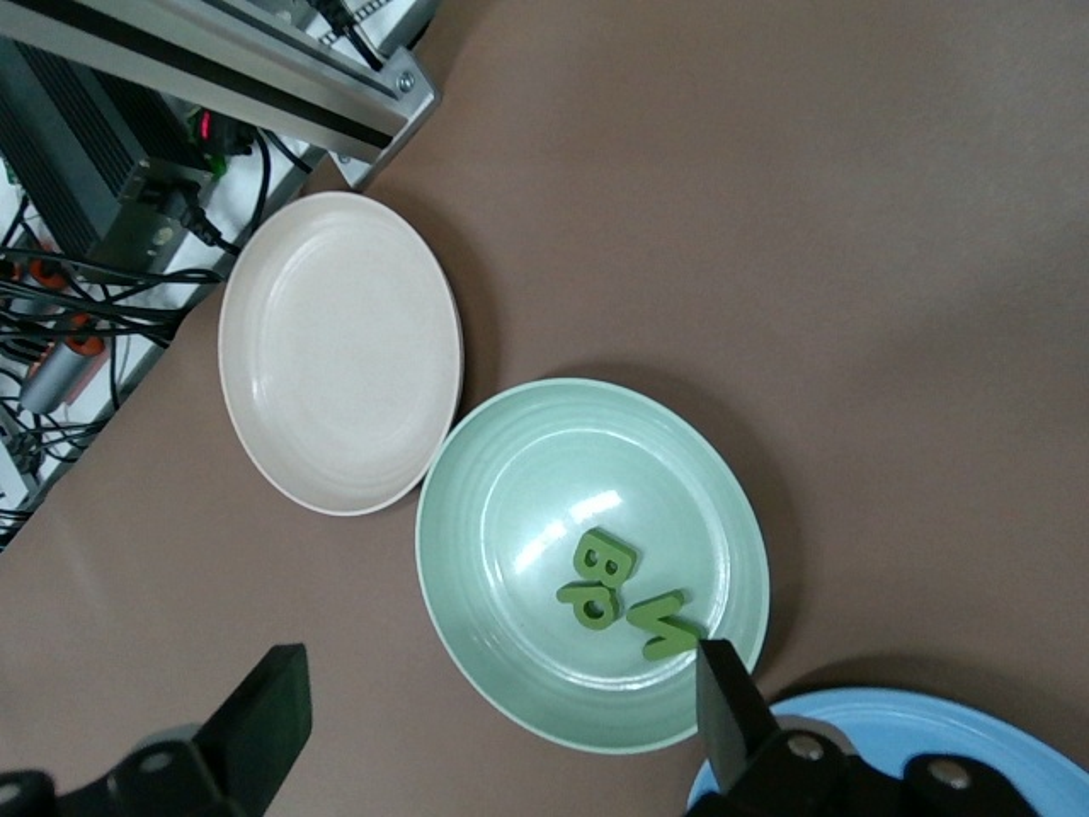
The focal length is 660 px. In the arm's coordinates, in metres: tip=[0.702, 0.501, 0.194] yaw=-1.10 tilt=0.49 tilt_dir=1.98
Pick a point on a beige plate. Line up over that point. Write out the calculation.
Beige plate: at (337, 349)
Spot straight below the gripper: (698, 500)
Offset right in the picture ~ -0.236 m
Offset up in the picture ~ 0.079 m
Picture right, in the arm's axes = (cos(yaw), sin(yaw)) = (cos(-1.10), sin(-1.10)) = (0.454, -0.891)
Picture up, in the arm's axes = (-sin(yaw), cos(yaw)) = (0.891, 0.454)
Move = offset right * picture right + offset up * picture up = -0.236 * (0.454, -0.891) + 0.079 * (0.891, 0.454) = (-0.037, 0.246) m
Goal = tip + move = (0.702, 0.501) + (-0.037, 0.246) = (0.665, 0.747) m
Length of the move = sqrt((-0.037)**2 + 0.246**2) = 0.249 m
Lined up to begin with (within 0.02 m)? 0.249 >= 0.02, so no
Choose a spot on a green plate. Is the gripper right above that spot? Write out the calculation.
Green plate: at (513, 494)
Spot straight below the gripper: (698, 500)
Offset right in the picture ~ -0.106 m
Offset up in the picture ~ -0.006 m
Picture right, in the arm's axes = (cos(yaw), sin(yaw)) = (cos(-1.10), sin(-1.10)) = (0.454, -0.891)
Picture up, in the arm's axes = (-sin(yaw), cos(yaw)) = (0.891, 0.454)
Move = offset right * picture right + offset up * picture up = -0.106 * (0.454, -0.891) + (-0.006) * (0.891, 0.454) = (-0.053, 0.092) m
Goal = tip + move = (0.702, 0.501) + (-0.053, 0.092) = (0.649, 0.593) m
Length of the move = sqrt((-0.053)**2 + 0.092**2) = 0.106 m
Lined up (within 0.02 m)? 0.106 >= 0.02, so no
